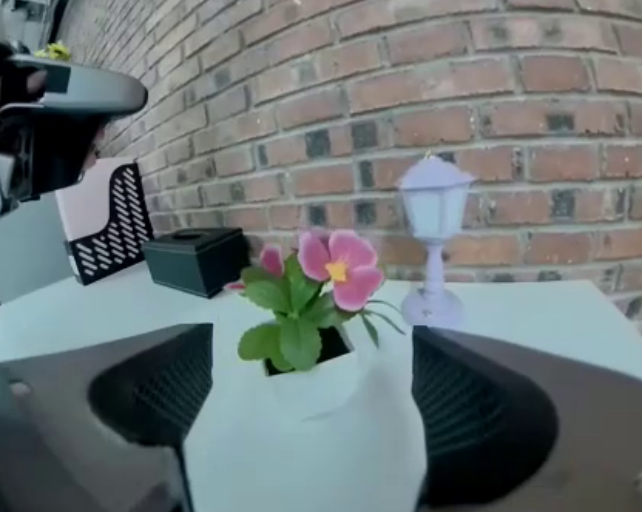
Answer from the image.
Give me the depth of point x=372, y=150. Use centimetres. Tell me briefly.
It's roughly 31.4 cm from the lens.
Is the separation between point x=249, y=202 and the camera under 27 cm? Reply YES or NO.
NO
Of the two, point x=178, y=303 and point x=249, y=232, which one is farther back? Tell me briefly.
Probably point x=249, y=232.
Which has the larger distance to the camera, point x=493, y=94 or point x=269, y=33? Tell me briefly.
Farther: point x=269, y=33
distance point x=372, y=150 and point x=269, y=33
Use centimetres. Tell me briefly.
Around 28.0 cm.
